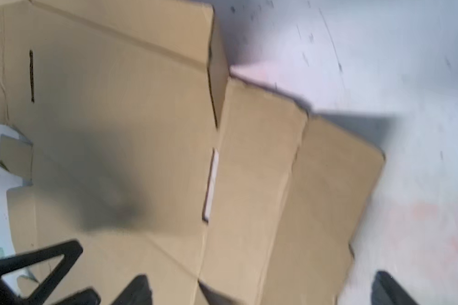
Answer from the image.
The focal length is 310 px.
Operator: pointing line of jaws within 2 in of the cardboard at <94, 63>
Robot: No.
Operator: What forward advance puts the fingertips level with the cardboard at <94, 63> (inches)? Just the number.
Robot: 8.6
